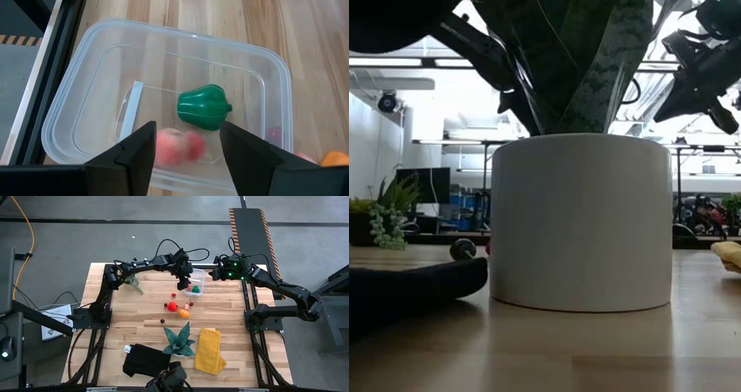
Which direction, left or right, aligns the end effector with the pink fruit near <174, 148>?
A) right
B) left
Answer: B
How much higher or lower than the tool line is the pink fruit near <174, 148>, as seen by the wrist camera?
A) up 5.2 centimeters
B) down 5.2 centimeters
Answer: B
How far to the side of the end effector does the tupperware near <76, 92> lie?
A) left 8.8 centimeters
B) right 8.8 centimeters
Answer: A
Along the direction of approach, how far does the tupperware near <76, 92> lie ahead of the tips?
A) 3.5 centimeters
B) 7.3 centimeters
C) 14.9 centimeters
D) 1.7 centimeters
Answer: A
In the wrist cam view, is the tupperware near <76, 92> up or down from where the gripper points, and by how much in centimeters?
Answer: Up 1.3 centimeters.
